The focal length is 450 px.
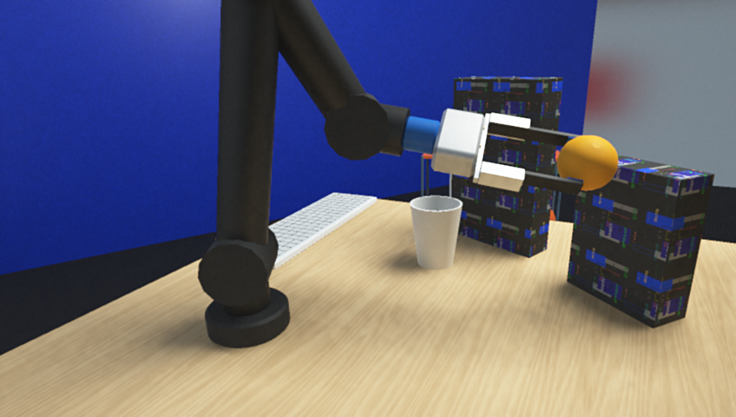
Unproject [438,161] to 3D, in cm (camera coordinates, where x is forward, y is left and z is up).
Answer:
(59.2, -9.2, 6.2)

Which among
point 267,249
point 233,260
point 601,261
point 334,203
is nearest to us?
point 233,260

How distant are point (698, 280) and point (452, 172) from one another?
46.3 centimetres

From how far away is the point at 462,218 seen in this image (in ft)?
3.056

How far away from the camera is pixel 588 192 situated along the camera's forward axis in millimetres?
668

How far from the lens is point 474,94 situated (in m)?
0.840

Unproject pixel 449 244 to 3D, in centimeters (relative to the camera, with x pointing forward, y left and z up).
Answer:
(77.9, -13.9, -6.2)

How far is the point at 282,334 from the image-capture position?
62.0 centimetres

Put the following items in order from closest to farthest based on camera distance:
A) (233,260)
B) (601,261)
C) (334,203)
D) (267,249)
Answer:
(233,260) < (267,249) < (601,261) < (334,203)

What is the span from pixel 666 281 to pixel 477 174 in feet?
0.922

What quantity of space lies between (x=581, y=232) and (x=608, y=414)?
0.298m

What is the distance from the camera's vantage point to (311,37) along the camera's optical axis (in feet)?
1.749

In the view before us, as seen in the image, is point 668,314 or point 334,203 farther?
point 334,203

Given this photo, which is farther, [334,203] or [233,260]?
[334,203]

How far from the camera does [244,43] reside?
499mm

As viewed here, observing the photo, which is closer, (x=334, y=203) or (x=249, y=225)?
(x=249, y=225)

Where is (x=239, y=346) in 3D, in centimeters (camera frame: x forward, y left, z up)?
(58.8, 16.7, -17.8)

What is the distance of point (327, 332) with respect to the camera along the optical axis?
2.041 ft

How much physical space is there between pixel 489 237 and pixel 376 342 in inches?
15.26

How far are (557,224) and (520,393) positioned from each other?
0.571 meters

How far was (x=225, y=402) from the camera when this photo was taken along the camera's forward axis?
0.499m

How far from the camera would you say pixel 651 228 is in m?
0.584

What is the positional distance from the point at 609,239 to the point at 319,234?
0.533 metres
